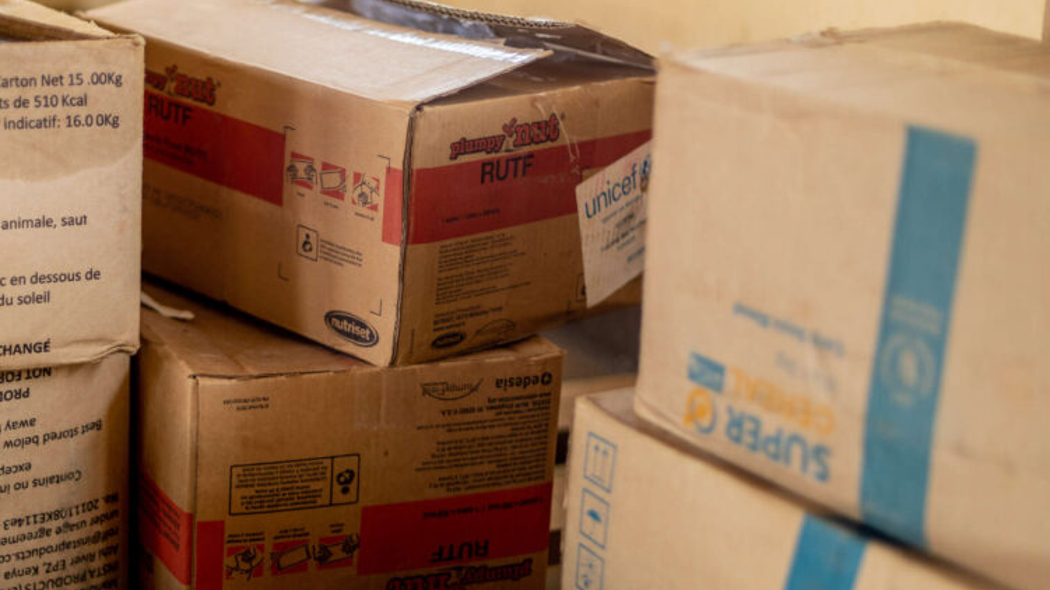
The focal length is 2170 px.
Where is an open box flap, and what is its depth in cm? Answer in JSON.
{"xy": [315, 42], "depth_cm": 172.4}
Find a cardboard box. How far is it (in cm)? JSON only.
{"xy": [386, 165], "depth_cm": 157.8}
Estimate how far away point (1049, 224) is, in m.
1.160
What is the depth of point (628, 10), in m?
2.147
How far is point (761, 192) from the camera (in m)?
1.279
